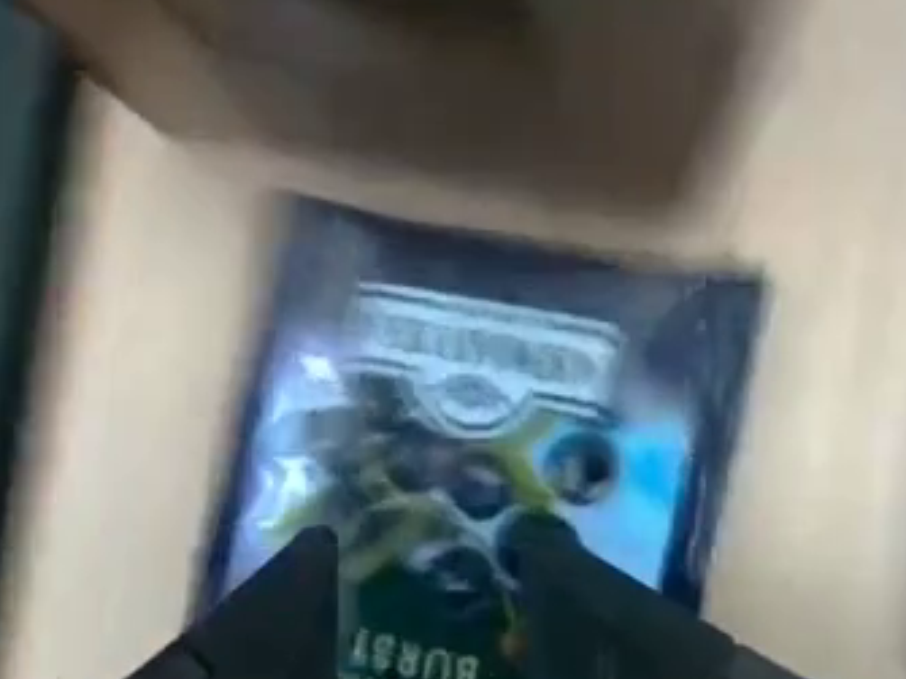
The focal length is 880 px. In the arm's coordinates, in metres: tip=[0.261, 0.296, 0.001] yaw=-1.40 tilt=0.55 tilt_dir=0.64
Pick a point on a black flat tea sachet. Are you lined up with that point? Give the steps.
Black flat tea sachet: at (482, 493)
Going straight down, the gripper lands at: (443, 576)
Gap right in the picture: about 0.005 m
Gap up in the picture: about 0.010 m
Picture right, in the arm's axes = (cos(yaw), sin(yaw)) = (cos(-1.40), sin(-1.40)) = (0.170, -0.985)
Picture up, in the arm's axes = (-sin(yaw), cos(yaw)) = (0.985, 0.170)
Move = gap right * picture right + gap up * picture up = 0.005 * (0.170, -0.985) + 0.010 * (0.985, 0.170) = (0.011, -0.003) m
Goal = tip + move = (0.261, 0.296) + (0.011, -0.003) = (0.272, 0.293) m
Distance to move = sqrt(0.011^2 + (-0.003)^2) = 0.011 m
Lined up (within 0.02 m)? 0.011 < 0.02, so yes
